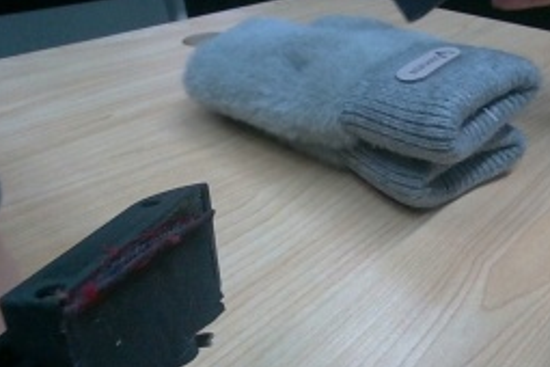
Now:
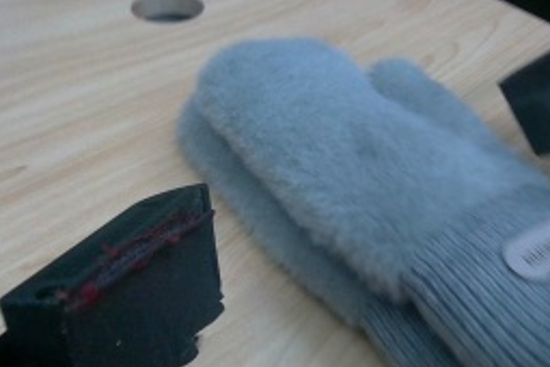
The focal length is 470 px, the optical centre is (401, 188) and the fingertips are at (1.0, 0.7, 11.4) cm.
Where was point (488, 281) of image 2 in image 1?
[389, 92]
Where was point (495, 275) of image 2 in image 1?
[393, 87]
